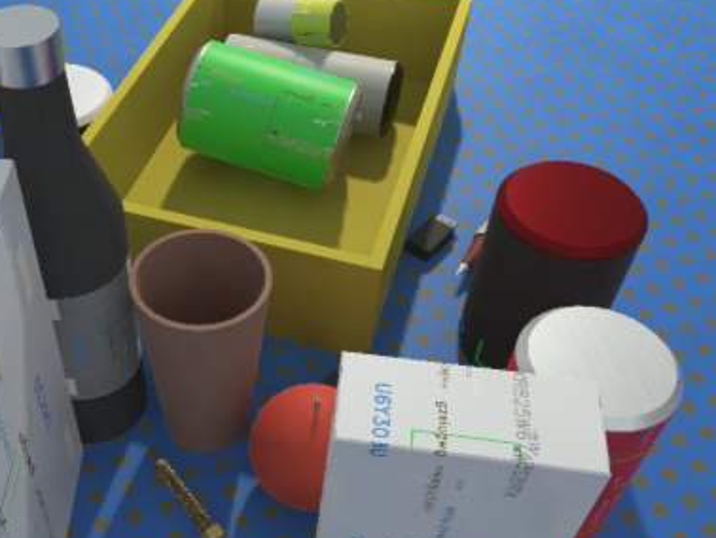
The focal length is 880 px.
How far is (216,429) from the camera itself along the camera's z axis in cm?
44.5

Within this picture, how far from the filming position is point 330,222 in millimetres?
600

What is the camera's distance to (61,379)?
399mm

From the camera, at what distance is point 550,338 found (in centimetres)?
38.1

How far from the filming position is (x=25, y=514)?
1.112 ft

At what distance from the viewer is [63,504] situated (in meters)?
0.41

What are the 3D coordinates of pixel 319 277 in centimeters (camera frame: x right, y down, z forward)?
(-2.2, 0.5, 48.3)

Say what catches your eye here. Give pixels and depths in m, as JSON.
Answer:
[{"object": "bottle", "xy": [69, 220], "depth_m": 0.357}, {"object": "cup", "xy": [203, 357], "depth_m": 0.393}]

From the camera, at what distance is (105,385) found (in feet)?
1.41

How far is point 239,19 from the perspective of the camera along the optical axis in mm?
725
